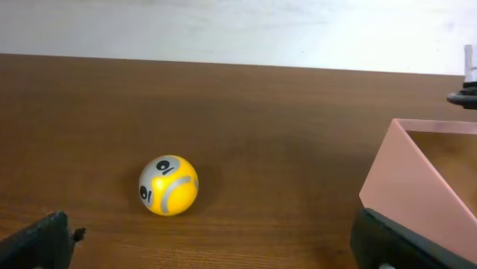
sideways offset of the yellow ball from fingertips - 43 mm left
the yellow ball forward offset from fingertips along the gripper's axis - 151 mm
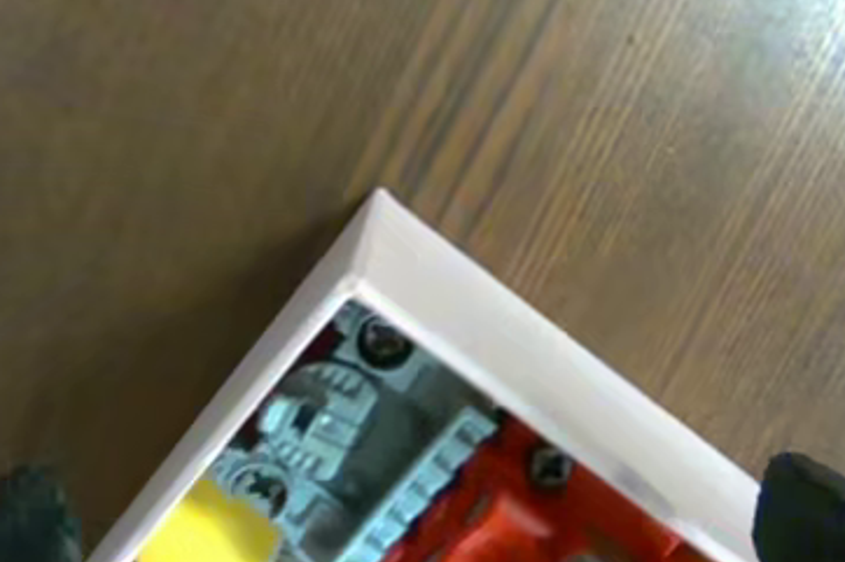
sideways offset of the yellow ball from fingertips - 54 mm left
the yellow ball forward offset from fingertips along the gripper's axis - 66 mm
